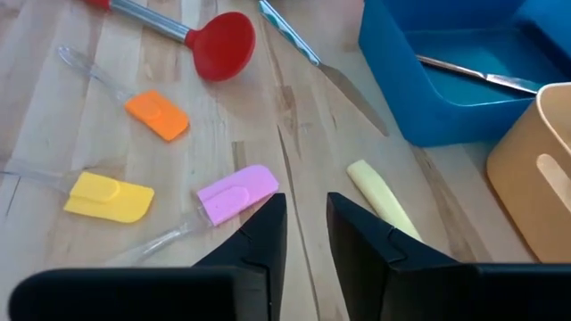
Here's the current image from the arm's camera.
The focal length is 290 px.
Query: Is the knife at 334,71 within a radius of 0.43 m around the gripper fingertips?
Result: yes
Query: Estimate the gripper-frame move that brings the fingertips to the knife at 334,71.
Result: right 0.043 m, then up 0.033 m, then forward 0.236 m
